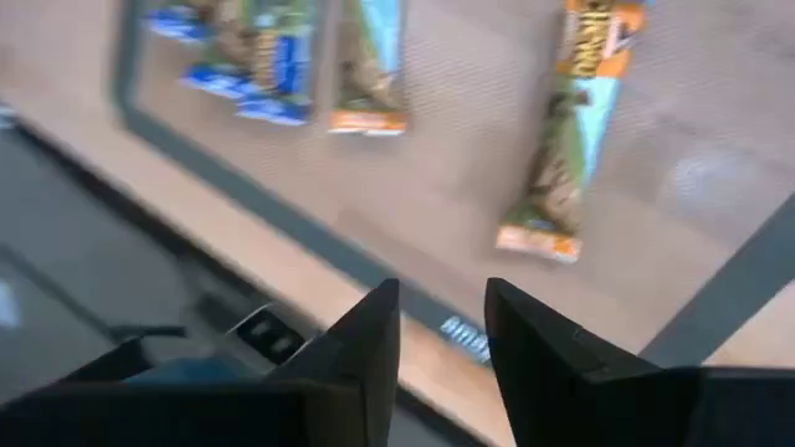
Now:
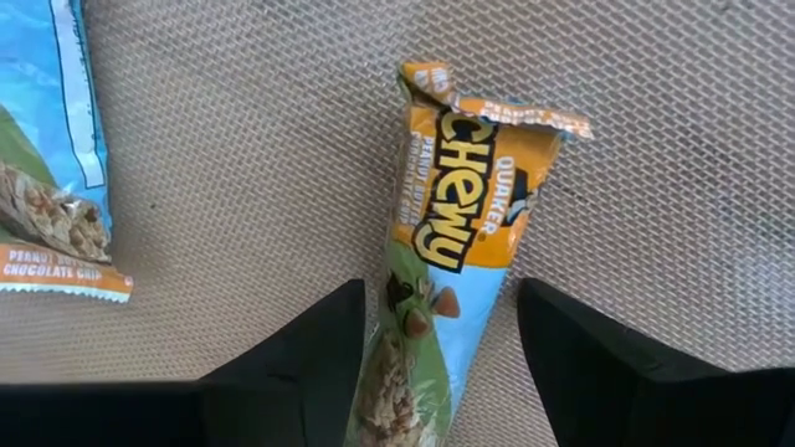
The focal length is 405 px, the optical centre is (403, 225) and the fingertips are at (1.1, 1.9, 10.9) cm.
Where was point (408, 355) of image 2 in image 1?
[562, 132]
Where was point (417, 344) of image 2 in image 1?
[567, 125]
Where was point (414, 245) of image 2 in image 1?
[568, 70]
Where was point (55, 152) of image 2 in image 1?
[386, 50]
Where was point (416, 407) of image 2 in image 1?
[566, 166]
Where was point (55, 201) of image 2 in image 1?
[383, 74]
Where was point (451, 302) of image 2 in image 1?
[589, 96]
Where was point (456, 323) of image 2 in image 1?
[592, 109]
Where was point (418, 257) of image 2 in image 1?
[569, 77]
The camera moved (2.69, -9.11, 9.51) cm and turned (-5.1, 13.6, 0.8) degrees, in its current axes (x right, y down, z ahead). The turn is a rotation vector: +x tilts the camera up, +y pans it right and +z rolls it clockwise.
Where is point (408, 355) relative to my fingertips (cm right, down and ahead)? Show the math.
Match in image 1: (562, 132)
Lens distortion: small
With the camera's turn undone = (562, 132) rotated by (5.1, -13.6, -0.8) degrees = (460, 98)
Disparity in y = 98 − 355 = -257 px
Pixels from centre = 98 − 225 = -127 px
Depth = (focal length × move down − pixels from centre × move ahead) / disparity = (405 × (-9.11) − (-127) × 9.51) / (-257) = (-3689.55 − (-1207.77)) / (-257) = -2481.78 / (-257) = 9.7 cm
Right of the camera = (x − centre x) × depth / focal length = (408 − 403) × 9.7 / 405 = 0.1 cm
Down from the camera = (y − centre y) × depth / focal length = (355 − 225) × 9.7 / 405 = 3.1 cm
Offset = (right, down, depth) − fingertips = (0.1, 3.1, 9.7) − (1.1, 1.9, 10.9) = (-1.0, 1.2, -1.2) cm
Between the fingers? yes
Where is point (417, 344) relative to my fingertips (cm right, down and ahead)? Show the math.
Match in image 1: (567, 125)
Lens distortion: small
With the camera's turn undone = (567, 125) rotated by (5.1, -13.6, -0.8) degrees = (464, 92)
Disparity in y = 92 − 344 = -252 px
Pixels from centre = 92 − 225 = -133 px
Depth = (focal length × move down − pixels from centre × move ahead) / disparity = (405 × (-9.11) − (-133) × 9.51) / (-252) = (-3689.55 − (-1264.83)) / (-252) = -2424.72 / (-252) = 9.6 cm
Right of the camera = (x − centre x) × depth / focal length = (417 − 403) × 9.6 / 405 = 0.3 cm
Down from the camera = (y − centre y) × depth / focal length = (344 − 225) × 9.6 / 405 = 2.8 cm
Offset = (right, down, depth) − fingertips = (0.3, 2.8, 9.6) − (1.1, 1.9, 10.9) = (-0.8, 0.9, -1.3) cm
Between the fingers? yes
